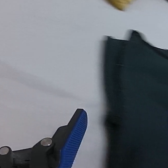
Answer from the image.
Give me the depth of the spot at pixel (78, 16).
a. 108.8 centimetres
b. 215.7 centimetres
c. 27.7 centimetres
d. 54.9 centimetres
c.
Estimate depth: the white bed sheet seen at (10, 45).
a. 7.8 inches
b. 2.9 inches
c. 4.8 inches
a.
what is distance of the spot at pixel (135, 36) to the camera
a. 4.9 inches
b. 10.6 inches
b.
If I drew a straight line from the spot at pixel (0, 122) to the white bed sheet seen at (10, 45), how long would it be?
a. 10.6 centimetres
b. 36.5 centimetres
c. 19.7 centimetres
a.
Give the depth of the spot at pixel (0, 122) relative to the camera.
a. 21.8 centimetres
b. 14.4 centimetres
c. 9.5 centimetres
b.
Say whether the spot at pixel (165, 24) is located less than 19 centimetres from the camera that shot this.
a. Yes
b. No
b.
